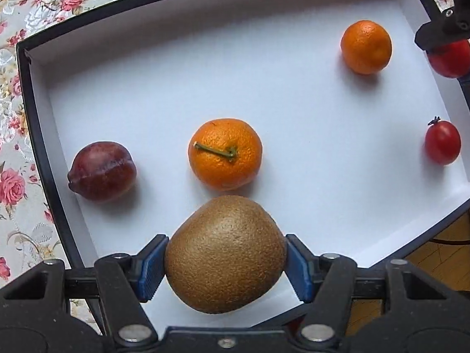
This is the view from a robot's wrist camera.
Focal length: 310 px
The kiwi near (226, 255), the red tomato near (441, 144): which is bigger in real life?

The kiwi.

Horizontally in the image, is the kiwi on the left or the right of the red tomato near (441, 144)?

Left.

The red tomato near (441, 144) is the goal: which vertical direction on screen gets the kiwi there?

Up.

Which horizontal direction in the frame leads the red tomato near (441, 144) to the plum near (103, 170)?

Left.

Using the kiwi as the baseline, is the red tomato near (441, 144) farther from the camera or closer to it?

Farther.

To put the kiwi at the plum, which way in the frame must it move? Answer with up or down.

Up.

